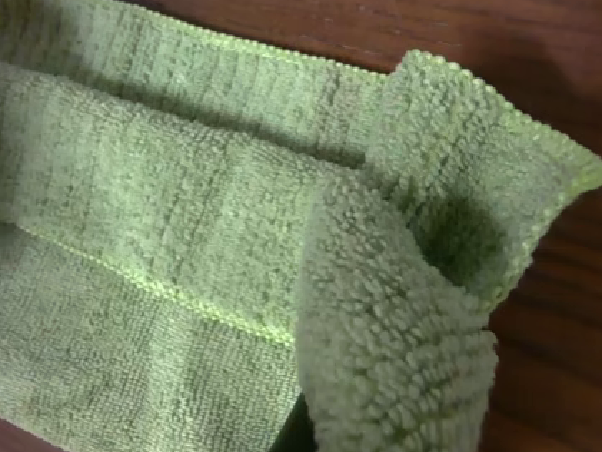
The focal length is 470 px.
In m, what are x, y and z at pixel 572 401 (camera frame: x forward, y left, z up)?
(0.115, -0.072, -0.047)

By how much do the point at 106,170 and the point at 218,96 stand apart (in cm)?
4.1

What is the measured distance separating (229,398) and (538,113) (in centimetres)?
12.0

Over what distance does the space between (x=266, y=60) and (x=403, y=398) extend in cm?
11.6

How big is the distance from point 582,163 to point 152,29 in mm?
136

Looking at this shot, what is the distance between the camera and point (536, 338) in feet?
0.392

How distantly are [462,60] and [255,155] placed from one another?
0.220ft

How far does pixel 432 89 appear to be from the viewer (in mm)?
102

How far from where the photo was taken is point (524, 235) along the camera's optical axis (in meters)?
0.093

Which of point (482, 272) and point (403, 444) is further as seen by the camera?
point (482, 272)

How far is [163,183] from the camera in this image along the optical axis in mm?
136

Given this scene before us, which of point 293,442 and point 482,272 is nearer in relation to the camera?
point 293,442

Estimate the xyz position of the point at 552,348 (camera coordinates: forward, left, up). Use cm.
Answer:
(11.8, -6.8, -3.3)

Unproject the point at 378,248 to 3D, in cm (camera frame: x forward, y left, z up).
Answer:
(7.9, -1.3, -0.4)

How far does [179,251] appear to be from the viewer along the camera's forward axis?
13.6 cm

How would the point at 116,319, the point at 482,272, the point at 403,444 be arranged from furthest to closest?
the point at 116,319 > the point at 482,272 > the point at 403,444

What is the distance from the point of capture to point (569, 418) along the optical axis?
0.115 metres

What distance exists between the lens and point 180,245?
13.6cm

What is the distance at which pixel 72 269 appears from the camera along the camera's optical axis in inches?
5.98

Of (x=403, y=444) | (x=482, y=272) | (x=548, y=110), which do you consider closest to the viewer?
(x=403, y=444)

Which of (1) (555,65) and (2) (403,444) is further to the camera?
(1) (555,65)

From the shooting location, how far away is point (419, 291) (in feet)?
0.238

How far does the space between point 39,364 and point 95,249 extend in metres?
0.039
